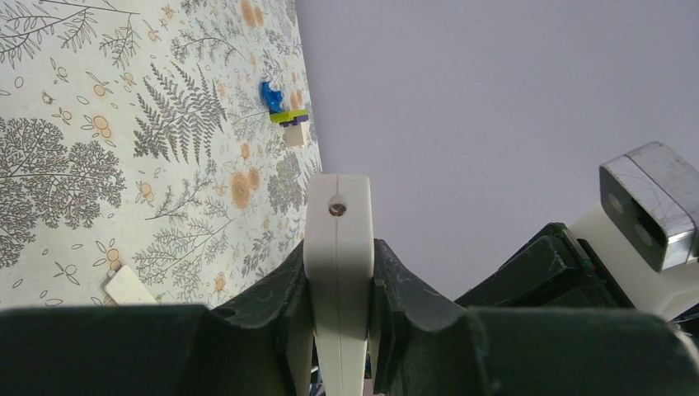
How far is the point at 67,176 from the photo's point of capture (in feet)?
0.742

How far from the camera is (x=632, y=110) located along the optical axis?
67.8cm

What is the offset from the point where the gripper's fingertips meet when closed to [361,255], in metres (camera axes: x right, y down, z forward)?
(0.005, -0.004, -0.050)

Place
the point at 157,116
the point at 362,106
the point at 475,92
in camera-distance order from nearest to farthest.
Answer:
1. the point at 157,116
2. the point at 475,92
3. the point at 362,106

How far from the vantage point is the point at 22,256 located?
19.7cm

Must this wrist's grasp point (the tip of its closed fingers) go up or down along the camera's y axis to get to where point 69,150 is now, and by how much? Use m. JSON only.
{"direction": "up", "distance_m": 0.052}

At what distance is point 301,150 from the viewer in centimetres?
67.3

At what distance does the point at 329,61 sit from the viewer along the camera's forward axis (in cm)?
76.6

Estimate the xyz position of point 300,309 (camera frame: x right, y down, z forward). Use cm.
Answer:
(-1.2, 2.6, 8.4)

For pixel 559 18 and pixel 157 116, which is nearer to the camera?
pixel 157 116

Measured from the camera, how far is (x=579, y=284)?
16.8 centimetres

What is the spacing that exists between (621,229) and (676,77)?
721 millimetres

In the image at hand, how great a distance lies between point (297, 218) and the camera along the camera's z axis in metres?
0.620

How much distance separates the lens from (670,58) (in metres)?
0.645

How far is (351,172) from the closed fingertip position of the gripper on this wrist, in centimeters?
67.2

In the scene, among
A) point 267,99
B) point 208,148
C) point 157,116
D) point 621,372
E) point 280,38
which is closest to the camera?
point 621,372

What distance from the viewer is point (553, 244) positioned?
0.177m

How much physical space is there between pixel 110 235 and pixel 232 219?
166 millimetres

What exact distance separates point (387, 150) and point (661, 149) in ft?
2.147

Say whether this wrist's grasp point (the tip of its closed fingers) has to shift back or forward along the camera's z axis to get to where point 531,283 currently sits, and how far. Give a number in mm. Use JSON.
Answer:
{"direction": "forward", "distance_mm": 29}

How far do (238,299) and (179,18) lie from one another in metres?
0.370

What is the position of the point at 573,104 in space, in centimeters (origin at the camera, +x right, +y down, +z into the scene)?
(44.0, -19.3, 69.6)

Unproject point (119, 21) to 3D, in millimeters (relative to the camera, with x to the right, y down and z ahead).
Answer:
(-185, -143, 279)

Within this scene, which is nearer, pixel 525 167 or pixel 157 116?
pixel 157 116

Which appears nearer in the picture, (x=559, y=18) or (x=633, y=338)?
(x=633, y=338)

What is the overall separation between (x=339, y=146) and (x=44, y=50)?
2.004ft

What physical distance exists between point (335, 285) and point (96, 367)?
0.077 metres
